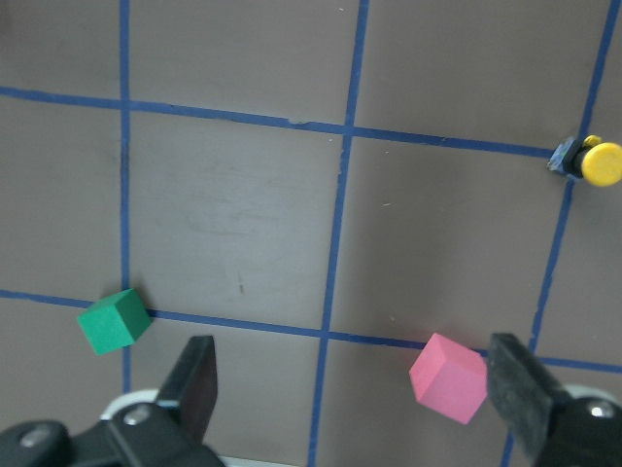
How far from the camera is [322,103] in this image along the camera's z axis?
0.468m

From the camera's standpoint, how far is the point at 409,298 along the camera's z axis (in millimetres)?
515

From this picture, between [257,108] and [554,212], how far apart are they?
0.333 meters

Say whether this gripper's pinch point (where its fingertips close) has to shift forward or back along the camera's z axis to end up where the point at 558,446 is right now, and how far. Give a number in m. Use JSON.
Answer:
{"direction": "back", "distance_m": 0.078}

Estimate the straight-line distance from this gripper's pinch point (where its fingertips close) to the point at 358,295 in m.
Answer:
0.362

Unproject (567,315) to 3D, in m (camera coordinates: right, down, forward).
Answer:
(0.279, 0.094, 0.511)

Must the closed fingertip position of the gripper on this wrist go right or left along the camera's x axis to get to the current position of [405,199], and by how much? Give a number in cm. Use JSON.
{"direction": "right", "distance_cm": 8.2}

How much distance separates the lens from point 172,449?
82 millimetres

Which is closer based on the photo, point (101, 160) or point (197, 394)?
point (197, 394)

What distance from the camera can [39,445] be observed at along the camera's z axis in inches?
3.51

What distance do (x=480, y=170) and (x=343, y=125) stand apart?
0.151m

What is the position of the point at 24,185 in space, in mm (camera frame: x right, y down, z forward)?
(-329, -52, 506)

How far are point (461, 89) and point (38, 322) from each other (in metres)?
0.552

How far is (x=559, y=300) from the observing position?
50.7 centimetres

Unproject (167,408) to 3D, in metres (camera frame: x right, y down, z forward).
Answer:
(-0.036, 0.042, 0.108)

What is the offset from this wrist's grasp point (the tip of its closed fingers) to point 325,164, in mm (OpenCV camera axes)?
(-5, -110, 324)

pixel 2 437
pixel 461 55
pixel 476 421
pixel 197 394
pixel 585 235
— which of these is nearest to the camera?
pixel 2 437

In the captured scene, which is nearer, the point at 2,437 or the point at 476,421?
the point at 2,437

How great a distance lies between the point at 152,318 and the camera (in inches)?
21.21

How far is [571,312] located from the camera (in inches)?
20.06

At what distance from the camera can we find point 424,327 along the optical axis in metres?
0.523

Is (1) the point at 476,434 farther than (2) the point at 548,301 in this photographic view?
Yes

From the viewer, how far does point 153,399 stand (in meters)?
0.109

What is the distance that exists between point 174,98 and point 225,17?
3.81 inches

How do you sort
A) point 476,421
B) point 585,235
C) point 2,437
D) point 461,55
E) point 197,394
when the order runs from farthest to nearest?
point 476,421, point 585,235, point 461,55, point 197,394, point 2,437

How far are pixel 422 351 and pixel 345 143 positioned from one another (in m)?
0.255

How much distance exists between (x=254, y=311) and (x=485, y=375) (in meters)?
0.260
